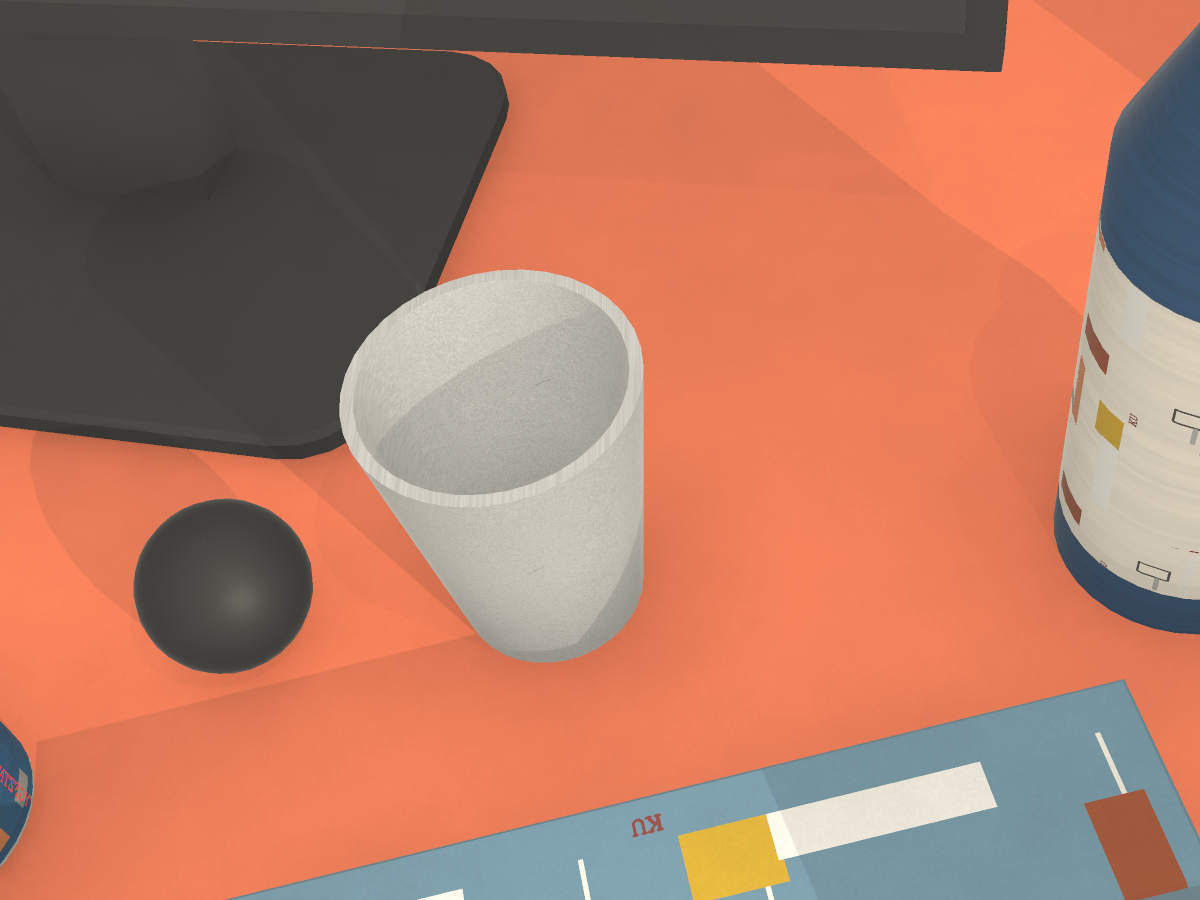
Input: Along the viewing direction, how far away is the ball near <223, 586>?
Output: 351 mm.
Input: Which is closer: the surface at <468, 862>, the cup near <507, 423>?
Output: The surface at <468, 862>.
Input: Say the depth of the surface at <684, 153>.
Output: 476 mm.
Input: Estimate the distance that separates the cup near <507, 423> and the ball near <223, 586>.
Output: 78 mm.
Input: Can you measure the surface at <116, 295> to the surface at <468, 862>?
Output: 238 mm.
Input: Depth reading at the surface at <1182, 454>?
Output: 302 mm.
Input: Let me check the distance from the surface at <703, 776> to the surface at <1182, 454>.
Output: 126 mm.
